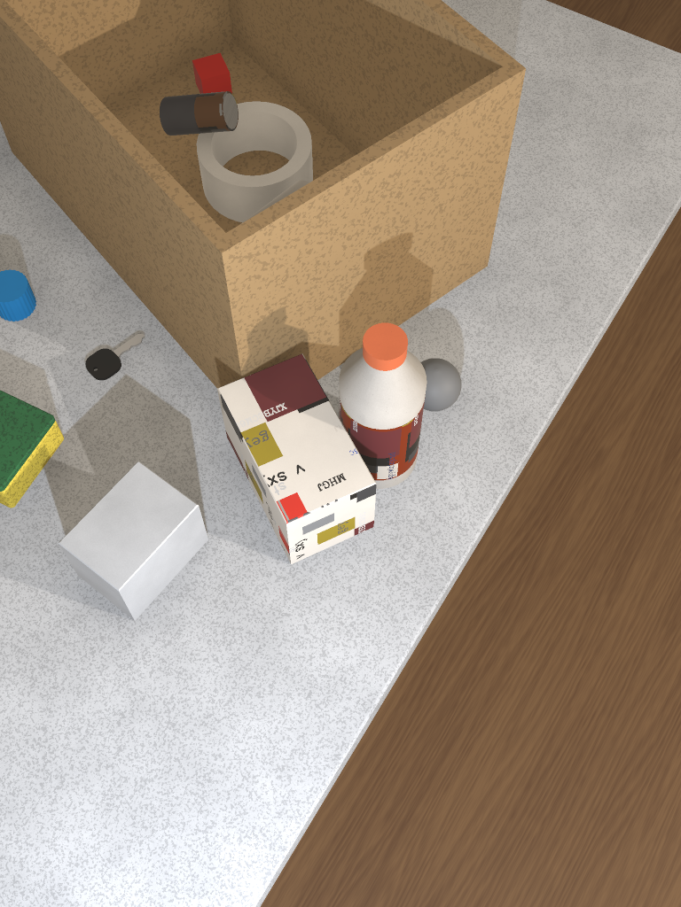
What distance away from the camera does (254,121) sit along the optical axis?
37.46 inches

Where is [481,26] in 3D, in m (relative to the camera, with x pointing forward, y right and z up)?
(1.066, 0.143, 0.436)

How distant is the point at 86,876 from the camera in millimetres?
688

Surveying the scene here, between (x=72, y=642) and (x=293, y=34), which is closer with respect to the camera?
(x=72, y=642)

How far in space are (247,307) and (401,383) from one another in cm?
11.8

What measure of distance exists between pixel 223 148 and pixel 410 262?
247mm

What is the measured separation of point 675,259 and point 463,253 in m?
0.973

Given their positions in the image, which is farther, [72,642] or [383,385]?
[72,642]

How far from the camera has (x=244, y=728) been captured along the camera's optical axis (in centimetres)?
73.3

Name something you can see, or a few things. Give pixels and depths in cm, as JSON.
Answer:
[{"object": "cap", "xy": [15, 296], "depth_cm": 87.5}, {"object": "box", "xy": [136, 539], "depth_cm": 73.2}]

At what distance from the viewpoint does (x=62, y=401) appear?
2.817 ft

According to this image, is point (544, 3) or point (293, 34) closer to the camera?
point (293, 34)

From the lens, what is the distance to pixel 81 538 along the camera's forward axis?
28.83 inches

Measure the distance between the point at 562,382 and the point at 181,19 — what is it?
501mm

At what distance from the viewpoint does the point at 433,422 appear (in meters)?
0.849

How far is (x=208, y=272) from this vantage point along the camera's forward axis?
0.698 m

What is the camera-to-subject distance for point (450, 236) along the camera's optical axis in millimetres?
835

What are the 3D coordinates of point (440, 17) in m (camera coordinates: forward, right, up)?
(0.755, 0.072, 0.315)
